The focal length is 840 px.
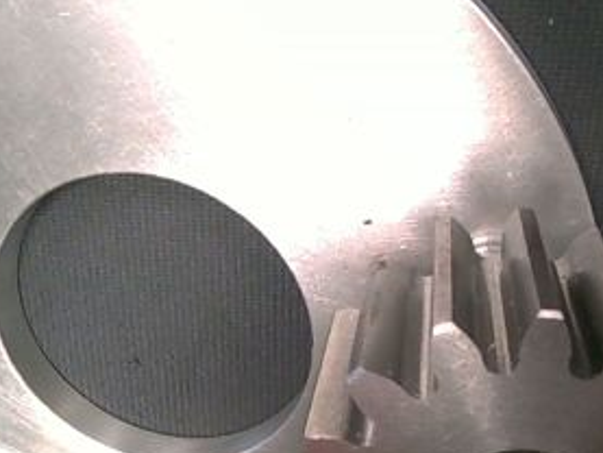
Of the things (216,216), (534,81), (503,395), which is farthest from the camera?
(216,216)

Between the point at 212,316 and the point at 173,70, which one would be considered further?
the point at 212,316

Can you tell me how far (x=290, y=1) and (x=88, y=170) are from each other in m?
0.039

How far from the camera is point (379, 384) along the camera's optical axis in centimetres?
7.1

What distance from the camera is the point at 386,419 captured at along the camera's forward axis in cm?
7.1

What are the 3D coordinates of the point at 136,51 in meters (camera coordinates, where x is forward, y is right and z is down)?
(0.117, -0.021, -0.023)

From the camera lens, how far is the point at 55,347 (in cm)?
14.6

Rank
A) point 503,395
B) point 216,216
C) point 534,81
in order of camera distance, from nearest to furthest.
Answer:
point 503,395, point 534,81, point 216,216

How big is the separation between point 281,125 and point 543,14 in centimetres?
3.8

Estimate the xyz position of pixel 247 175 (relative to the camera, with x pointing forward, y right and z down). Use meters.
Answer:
(0.120, -0.007, -0.007)

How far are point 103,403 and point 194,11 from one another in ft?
0.231

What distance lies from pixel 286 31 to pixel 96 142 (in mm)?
32

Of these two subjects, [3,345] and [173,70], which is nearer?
[173,70]

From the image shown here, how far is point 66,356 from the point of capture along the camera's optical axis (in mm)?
146

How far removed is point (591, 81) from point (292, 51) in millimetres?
40

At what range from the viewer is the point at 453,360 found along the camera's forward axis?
69 millimetres

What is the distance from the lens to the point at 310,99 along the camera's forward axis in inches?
4.49

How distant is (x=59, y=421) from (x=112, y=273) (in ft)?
0.093

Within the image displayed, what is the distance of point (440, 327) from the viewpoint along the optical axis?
0.070 metres

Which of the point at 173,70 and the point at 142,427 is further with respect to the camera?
the point at 142,427

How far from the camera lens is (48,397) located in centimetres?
14.5

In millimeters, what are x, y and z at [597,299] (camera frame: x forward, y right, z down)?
(75, 28, 7)

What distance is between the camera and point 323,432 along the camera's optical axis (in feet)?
0.240
